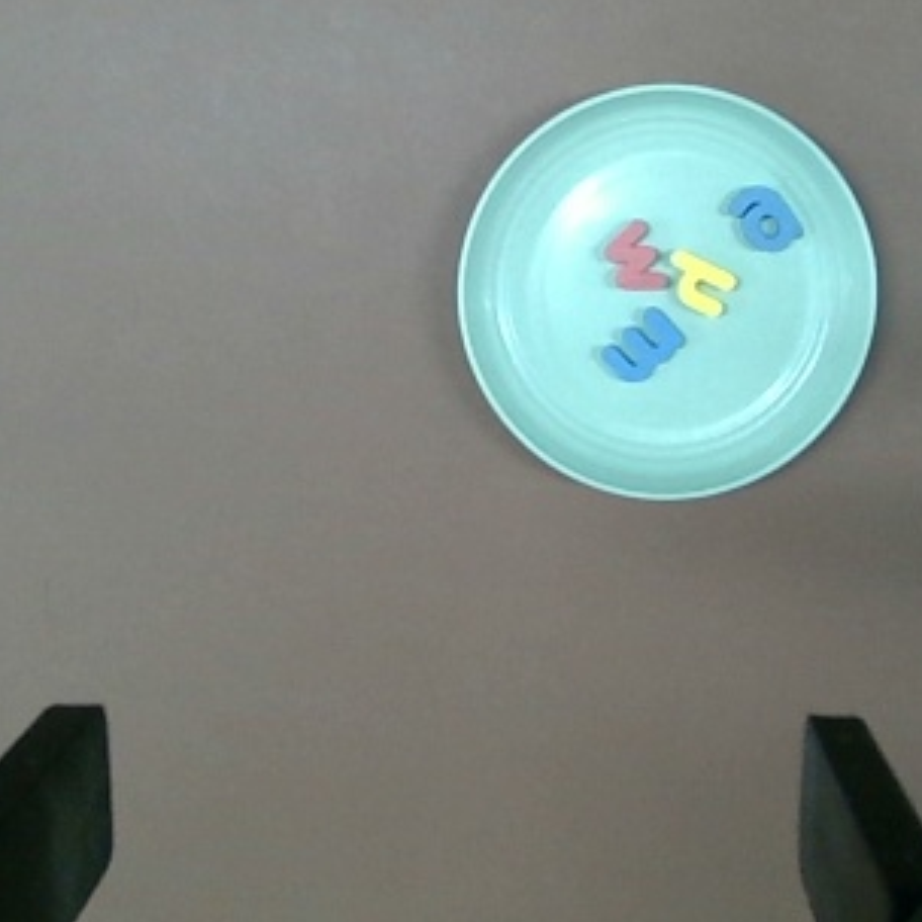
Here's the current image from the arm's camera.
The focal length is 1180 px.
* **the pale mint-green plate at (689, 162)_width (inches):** 7.8
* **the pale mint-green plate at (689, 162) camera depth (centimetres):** 57.5
